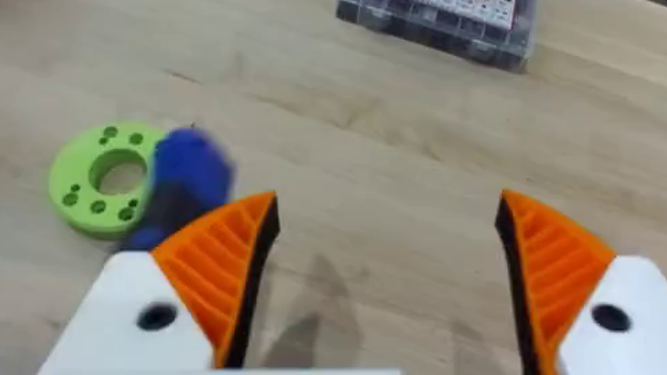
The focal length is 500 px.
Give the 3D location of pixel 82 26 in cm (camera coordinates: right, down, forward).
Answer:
(-15.2, -9.8, 31.4)

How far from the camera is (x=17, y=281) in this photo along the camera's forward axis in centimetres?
24.1

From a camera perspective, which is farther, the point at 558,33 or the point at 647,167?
the point at 558,33

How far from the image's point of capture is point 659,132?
324 millimetres

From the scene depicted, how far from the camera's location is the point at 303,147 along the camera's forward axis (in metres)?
0.290

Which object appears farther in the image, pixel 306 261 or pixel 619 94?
pixel 619 94

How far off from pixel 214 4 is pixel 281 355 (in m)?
0.228

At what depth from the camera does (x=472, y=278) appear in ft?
0.852

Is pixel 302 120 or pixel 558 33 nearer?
pixel 302 120

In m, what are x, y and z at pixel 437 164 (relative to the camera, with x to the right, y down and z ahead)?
(0.062, -0.014, 0.293)

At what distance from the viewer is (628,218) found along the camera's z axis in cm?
28.7

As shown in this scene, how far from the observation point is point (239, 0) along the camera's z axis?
1.106 ft

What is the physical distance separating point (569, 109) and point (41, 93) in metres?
0.323

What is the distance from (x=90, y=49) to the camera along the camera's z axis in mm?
307

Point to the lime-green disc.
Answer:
(104,179)

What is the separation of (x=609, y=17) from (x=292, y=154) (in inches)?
11.12

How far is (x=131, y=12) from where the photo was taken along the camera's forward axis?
0.323 meters
